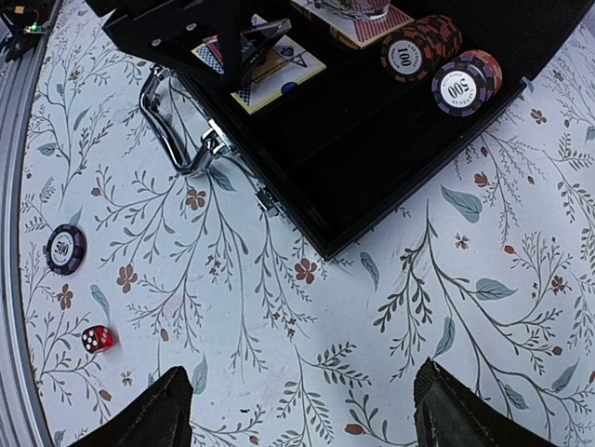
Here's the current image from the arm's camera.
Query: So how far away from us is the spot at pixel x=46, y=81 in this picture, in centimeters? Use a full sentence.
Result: The spot at pixel x=46, y=81 has a depth from the camera of 26.7 cm.
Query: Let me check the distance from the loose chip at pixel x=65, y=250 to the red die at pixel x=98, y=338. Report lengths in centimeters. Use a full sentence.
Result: Measured point to point, the loose chip at pixel x=65, y=250 and the red die at pixel x=98, y=338 are 7.7 cm apart.
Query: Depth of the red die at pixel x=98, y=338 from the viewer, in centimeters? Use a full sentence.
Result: The red die at pixel x=98, y=338 appears at a camera distance of 16.8 cm.
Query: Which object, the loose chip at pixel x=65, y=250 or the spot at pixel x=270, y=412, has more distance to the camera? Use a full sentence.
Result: Seen from the camera, of the loose chip at pixel x=65, y=250 and the spot at pixel x=270, y=412 the further one is the loose chip at pixel x=65, y=250.
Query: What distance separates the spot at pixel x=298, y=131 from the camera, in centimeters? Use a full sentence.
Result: The distance between the lens and the spot at pixel x=298, y=131 is 19.5 cm.
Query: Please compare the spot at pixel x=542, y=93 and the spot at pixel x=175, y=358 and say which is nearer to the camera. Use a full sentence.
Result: Of the two, the spot at pixel x=542, y=93 and the spot at pixel x=175, y=358, the one nearest the camera is the spot at pixel x=175, y=358.
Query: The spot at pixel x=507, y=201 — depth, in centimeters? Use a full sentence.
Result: The distance between the lens and the spot at pixel x=507, y=201 is 19.2 cm.
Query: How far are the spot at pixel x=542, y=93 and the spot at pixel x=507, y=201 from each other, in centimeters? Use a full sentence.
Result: distance from the spot at pixel x=542, y=93 to the spot at pixel x=507, y=201 is roughly 13.3 cm
